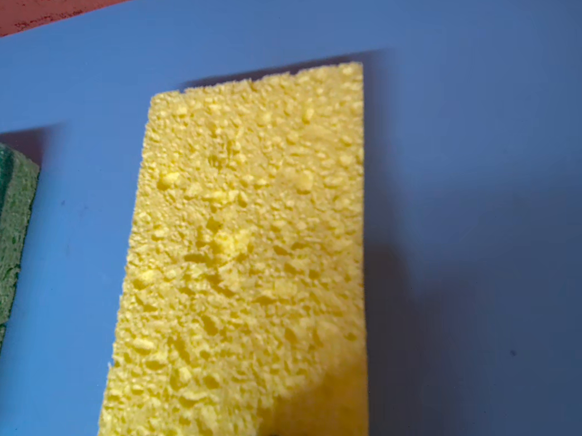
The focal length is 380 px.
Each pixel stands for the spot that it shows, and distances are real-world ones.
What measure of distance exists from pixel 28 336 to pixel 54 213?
4.7 cm

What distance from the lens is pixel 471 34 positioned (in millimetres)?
137

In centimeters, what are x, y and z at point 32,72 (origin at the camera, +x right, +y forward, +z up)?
(-12.9, 18.1, 6.7)

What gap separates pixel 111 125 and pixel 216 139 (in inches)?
2.41

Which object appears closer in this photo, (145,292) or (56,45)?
(145,292)

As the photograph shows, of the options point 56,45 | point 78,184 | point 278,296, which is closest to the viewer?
point 278,296

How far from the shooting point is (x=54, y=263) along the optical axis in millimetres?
140

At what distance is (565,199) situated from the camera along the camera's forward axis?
4.45 inches

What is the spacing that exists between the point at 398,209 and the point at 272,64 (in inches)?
2.86

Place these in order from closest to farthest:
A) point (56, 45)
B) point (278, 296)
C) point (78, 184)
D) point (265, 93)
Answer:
point (278, 296), point (265, 93), point (78, 184), point (56, 45)

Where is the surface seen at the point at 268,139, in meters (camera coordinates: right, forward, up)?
(-0.008, 0.124, 0.024)

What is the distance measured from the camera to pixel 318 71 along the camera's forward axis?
0.130 meters

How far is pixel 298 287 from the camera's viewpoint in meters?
0.104

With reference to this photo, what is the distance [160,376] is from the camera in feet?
0.329

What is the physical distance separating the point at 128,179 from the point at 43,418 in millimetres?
87

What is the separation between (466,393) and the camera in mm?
101

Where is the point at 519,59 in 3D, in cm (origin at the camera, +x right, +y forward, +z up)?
(7.1, 13.0, 4.6)

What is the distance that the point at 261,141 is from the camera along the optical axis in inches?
4.87

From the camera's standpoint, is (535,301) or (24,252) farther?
(24,252)

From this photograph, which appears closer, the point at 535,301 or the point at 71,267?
the point at 535,301

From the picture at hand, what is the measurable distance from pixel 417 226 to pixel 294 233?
38 mm

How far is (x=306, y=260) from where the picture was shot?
0.349 feet

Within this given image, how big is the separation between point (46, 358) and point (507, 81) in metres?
0.180
